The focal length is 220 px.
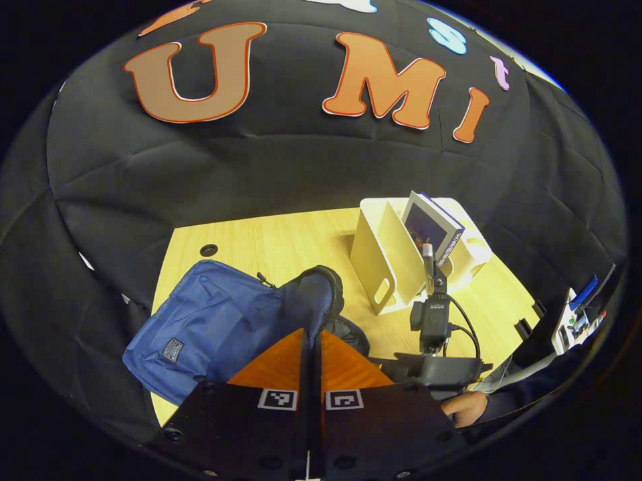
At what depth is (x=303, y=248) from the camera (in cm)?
61.4

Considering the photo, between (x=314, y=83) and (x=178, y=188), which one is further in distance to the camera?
(x=178, y=188)

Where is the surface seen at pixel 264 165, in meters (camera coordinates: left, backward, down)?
(0.151, -0.537, -0.235)

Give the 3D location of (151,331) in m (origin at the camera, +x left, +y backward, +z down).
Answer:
(0.285, -0.247, 0.177)

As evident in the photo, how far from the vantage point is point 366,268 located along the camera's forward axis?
19.78 inches

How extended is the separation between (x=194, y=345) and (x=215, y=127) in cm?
52.8

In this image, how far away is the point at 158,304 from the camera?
41.4 centimetres

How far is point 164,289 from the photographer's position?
0.452 meters

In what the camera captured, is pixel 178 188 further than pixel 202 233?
No

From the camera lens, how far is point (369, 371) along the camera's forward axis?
8.5cm

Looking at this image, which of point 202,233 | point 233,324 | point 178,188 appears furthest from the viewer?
point 202,233

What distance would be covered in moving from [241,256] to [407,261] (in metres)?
0.435

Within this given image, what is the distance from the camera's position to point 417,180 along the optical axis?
28.85 inches

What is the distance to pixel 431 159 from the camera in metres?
0.657

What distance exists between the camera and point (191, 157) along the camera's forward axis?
0.441 m

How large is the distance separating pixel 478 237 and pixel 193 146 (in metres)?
0.808

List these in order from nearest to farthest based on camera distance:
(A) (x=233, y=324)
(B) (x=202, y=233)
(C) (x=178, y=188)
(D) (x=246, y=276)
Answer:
1. (A) (x=233, y=324)
2. (D) (x=246, y=276)
3. (C) (x=178, y=188)
4. (B) (x=202, y=233)

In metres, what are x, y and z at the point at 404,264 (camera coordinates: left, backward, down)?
(-0.201, -0.481, 0.063)

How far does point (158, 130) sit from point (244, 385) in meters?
0.584

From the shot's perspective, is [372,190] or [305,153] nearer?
[305,153]

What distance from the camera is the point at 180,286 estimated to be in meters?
0.324

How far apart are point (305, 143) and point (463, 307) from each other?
662 mm

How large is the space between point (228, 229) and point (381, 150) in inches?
22.20
